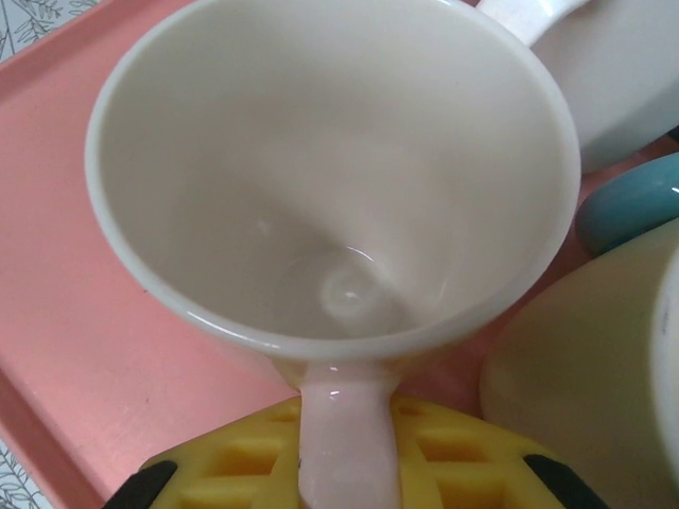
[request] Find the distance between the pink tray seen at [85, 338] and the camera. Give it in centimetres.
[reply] 15.4 cm
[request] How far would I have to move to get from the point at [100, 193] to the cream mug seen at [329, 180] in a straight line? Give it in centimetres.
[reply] 7.6 cm
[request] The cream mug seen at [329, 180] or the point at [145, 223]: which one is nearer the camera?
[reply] the point at [145, 223]
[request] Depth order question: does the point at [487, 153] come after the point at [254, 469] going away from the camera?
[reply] yep
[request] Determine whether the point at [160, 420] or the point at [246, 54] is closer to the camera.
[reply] the point at [246, 54]
